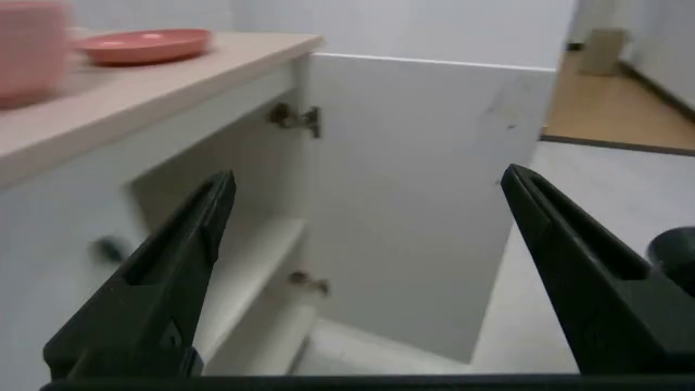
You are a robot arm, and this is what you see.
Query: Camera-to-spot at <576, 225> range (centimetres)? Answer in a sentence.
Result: The spot at <576, 225> sits about 10.0 centimetres away.
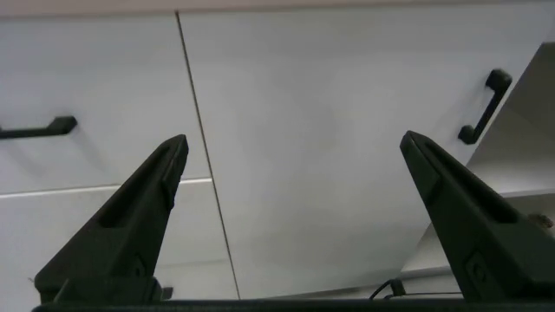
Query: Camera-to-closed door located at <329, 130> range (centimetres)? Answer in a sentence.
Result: The closed door located at <329, 130> sits about 35.7 centimetres away.
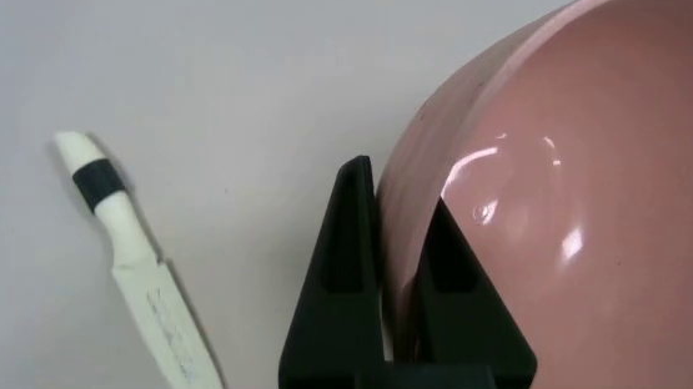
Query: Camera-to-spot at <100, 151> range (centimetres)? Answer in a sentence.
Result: The spot at <100, 151> sits about 27.3 centimetres away.
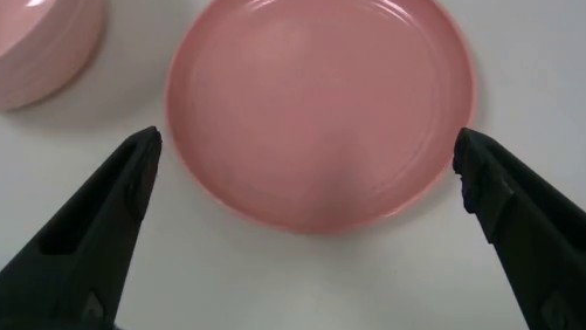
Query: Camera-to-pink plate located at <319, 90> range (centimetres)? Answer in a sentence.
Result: The pink plate located at <319, 90> sits about 23.0 centimetres away.
